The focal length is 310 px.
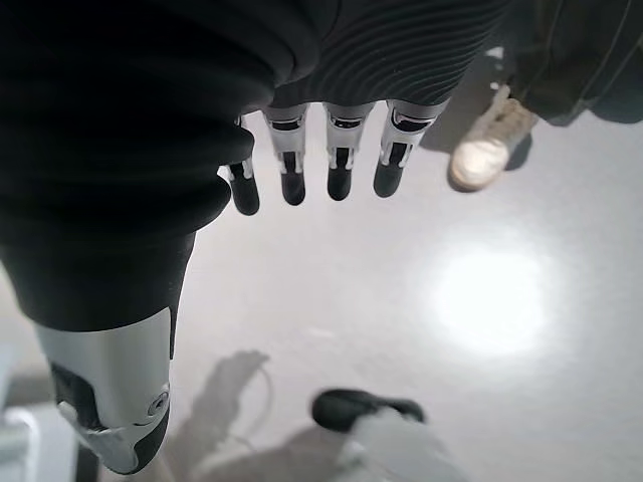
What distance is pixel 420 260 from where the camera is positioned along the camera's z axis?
59.4 cm

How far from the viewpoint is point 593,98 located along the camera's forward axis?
0.457 meters

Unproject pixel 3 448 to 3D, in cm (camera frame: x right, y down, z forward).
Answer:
(-40.3, 26.3, 38.3)

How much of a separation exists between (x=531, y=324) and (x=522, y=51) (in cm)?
44.4

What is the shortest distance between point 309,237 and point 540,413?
0.495 meters

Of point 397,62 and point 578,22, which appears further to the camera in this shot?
point 578,22

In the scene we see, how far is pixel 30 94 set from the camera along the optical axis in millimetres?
37

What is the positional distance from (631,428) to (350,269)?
50.1 centimetres

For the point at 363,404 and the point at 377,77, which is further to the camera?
the point at 363,404

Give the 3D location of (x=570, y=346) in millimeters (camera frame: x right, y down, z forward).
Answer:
(416, 170, 504)

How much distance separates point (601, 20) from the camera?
38.4cm

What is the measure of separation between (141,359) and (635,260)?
0.735 m

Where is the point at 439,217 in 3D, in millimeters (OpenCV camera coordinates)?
(242, -51, 609)

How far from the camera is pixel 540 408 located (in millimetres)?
490

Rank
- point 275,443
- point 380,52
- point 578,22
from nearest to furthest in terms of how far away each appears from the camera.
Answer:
point 380,52 < point 578,22 < point 275,443

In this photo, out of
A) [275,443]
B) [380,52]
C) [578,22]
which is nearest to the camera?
[380,52]

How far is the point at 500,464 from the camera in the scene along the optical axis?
483mm

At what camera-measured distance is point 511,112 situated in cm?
54.1

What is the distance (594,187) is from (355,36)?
0.710 meters

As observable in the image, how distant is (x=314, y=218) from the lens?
66.5 centimetres

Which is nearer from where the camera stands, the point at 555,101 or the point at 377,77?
the point at 377,77

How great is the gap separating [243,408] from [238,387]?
0.038 m

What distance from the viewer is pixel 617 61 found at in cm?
41.1
